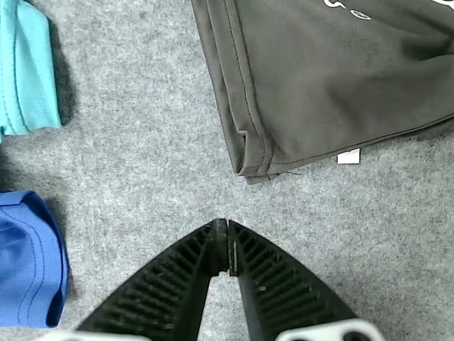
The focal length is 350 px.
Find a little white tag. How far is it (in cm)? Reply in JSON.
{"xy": [349, 155], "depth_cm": 22.4}
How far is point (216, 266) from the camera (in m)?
0.122
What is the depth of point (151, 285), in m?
0.095
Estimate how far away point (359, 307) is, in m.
0.238
